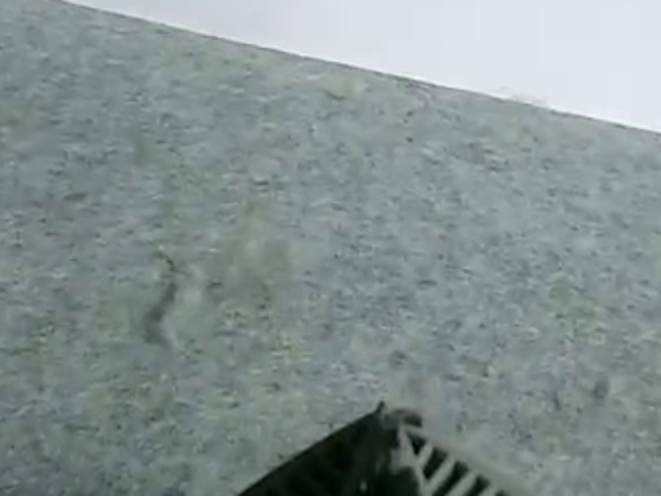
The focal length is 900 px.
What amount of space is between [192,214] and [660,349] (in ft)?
0.585

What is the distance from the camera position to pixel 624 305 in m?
0.330

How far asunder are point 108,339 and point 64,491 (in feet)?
0.190

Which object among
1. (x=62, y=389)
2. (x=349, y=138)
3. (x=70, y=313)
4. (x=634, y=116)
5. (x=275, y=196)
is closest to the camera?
(x=62, y=389)

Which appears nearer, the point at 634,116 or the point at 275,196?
the point at 275,196

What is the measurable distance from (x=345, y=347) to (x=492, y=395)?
0.050m

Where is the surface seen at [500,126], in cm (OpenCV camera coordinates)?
(8.2, -5.9, 42.9)

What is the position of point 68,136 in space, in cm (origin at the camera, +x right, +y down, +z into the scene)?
(-10.2, -4.3, 37.3)

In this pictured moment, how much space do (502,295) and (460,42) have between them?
166mm

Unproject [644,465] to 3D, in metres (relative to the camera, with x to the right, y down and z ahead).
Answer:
(0.096, 0.067, 0.266)

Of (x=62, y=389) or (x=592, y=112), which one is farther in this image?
(x=592, y=112)

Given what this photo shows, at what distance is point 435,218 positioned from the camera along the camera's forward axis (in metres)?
0.360

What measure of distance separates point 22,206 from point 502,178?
19.2cm

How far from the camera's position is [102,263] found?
0.314 metres

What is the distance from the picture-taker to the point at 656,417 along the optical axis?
0.929ft

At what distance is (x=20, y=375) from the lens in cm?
26.9

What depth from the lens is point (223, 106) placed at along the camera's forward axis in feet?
1.334

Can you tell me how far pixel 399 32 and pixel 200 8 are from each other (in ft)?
0.320

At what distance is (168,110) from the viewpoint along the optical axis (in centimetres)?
39.8

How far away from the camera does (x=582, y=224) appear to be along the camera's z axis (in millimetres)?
371

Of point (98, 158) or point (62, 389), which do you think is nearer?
point (62, 389)

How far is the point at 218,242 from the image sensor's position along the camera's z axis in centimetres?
33.1

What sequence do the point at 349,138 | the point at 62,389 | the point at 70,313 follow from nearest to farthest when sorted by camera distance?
the point at 62,389 < the point at 70,313 < the point at 349,138
